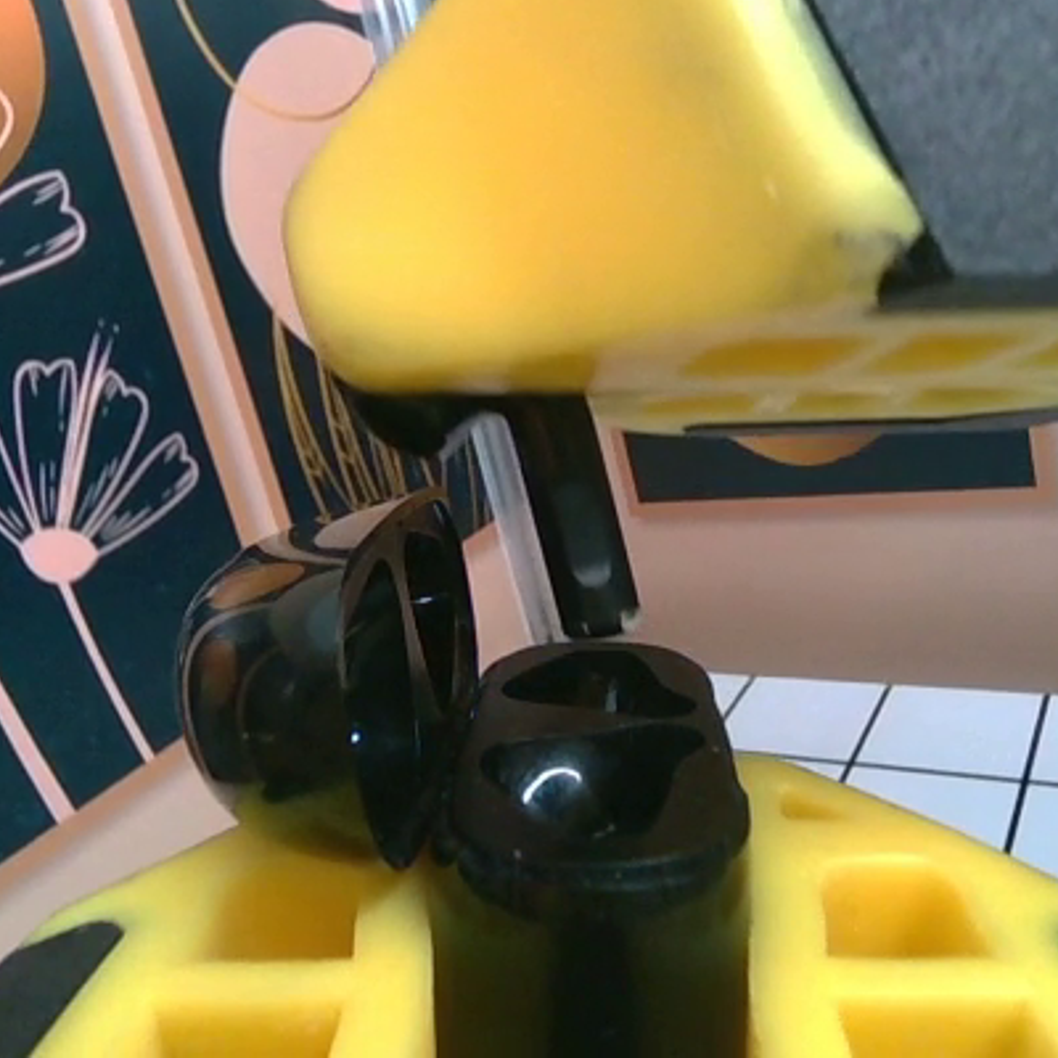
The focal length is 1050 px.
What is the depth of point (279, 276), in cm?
71.9
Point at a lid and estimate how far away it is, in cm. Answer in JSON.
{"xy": [329, 649], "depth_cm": 6.4}
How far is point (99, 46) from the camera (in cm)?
61.4
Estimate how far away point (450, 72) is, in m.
0.064
